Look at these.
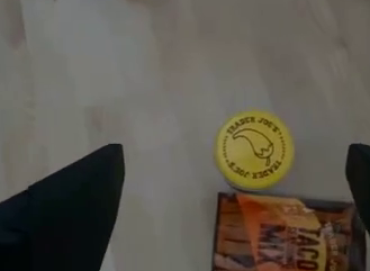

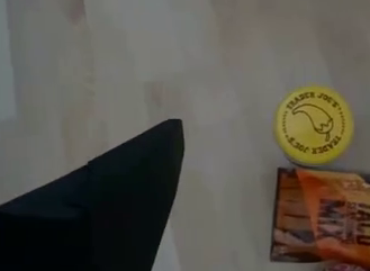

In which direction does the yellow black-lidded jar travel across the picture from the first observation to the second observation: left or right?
right
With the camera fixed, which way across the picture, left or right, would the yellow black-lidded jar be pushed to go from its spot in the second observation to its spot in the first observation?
left
